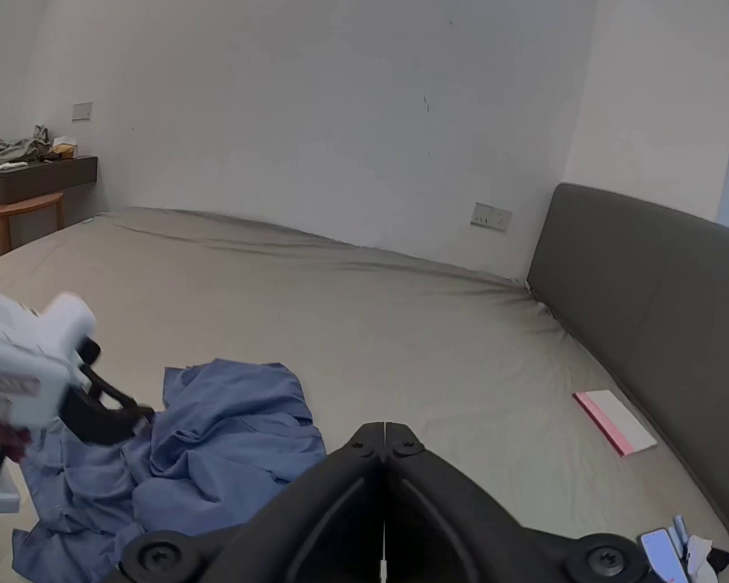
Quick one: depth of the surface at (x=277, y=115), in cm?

Around 119.9 cm.

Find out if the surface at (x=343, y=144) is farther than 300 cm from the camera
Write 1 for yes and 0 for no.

0

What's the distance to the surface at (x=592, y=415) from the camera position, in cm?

Around 57.8 cm.

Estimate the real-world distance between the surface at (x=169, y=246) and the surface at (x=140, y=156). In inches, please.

Just about 28.3 in.

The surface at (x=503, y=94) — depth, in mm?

About 1117 mm.

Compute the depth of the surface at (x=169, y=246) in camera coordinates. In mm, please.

989 mm, roughly.

